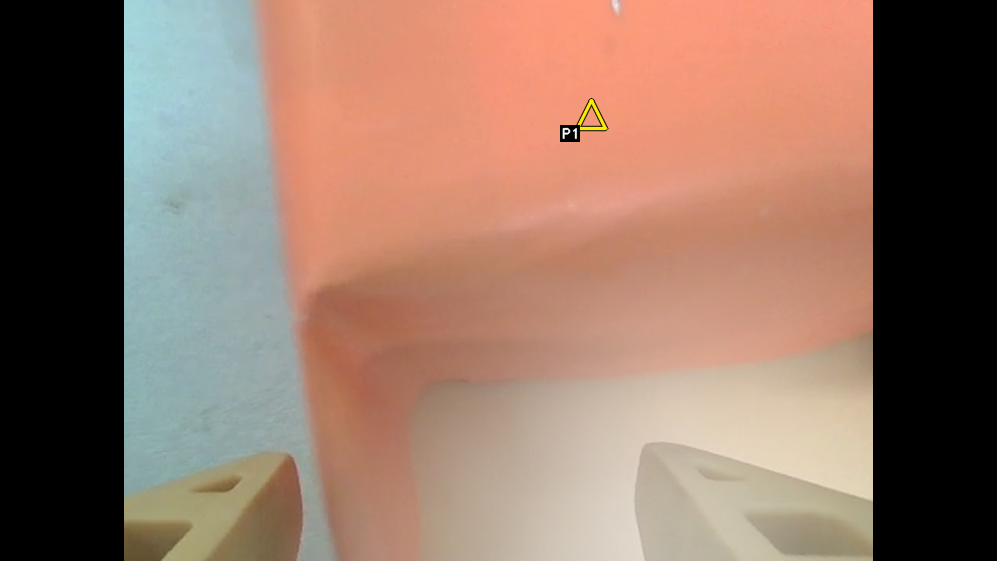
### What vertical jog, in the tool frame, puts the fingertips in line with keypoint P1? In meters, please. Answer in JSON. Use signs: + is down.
{"down_m": -0.055}

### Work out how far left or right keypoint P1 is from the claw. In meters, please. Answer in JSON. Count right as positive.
{"right_m": 0.014}

